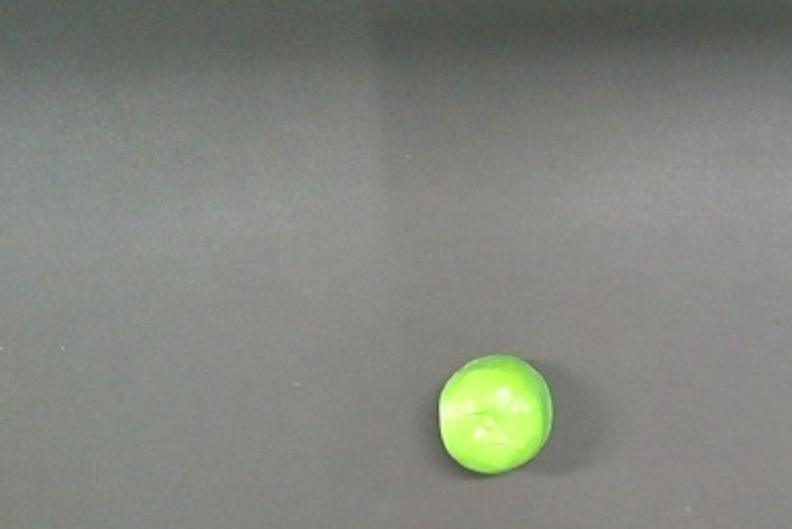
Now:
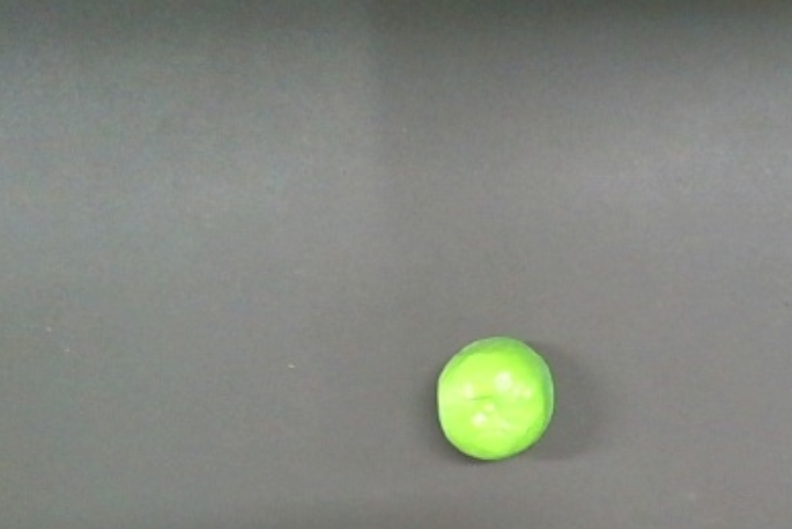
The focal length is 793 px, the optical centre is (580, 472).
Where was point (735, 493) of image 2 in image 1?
[731, 506]
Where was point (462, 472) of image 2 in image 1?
[463, 487]
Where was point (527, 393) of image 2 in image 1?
[526, 408]
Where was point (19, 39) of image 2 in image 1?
[41, 73]
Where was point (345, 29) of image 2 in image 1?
[352, 61]
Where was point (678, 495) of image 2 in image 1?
[675, 508]
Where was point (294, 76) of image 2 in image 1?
[303, 106]
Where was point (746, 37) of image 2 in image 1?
[736, 67]
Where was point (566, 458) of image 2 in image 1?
[565, 473]
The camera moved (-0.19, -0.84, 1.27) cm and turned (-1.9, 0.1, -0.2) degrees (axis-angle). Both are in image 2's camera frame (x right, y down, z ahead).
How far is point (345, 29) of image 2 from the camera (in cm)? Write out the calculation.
In image 1: (352, 61)
Lens distortion: small
Corrected for the turn = (352, 61) rotated by (1.9, -0.1, 0.2) degrees = (348, 26)
Disparity in x = 348 - 345 = 3 px, too small to triangulate
Estimated depth ~ 49.2 cm
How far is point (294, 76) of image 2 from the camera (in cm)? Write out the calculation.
In image 1: (303, 106)
Lens distortion: small
Corrected for the turn = (303, 106) rotated by (1.9, -0.1, 0.2) degrees = (298, 72)
Disparity in x = 298 - 294 = 4 px, too small to triangulate
Estimated depth ~ 49.8 cm
